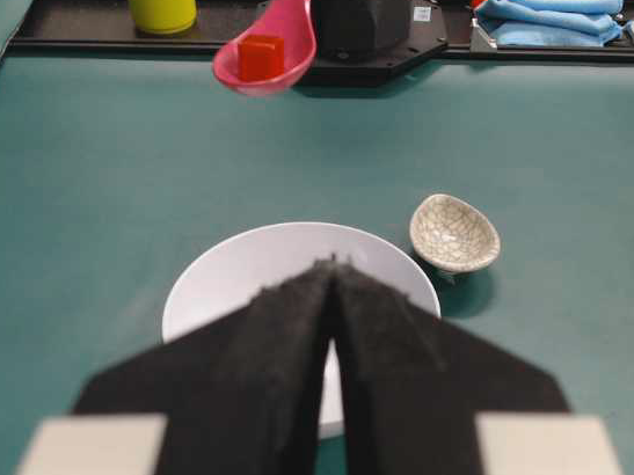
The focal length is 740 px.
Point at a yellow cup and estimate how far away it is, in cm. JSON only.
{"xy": [160, 5], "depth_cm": 76.8}
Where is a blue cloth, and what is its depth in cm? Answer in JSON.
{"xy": [553, 16], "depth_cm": 80.1}
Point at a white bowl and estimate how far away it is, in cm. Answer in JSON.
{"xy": [235, 273], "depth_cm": 39.0}
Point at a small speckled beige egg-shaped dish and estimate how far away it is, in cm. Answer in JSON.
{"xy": [454, 231], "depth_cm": 49.0}
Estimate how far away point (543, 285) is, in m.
0.48
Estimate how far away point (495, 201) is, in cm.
55.1
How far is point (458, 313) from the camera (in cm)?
45.7
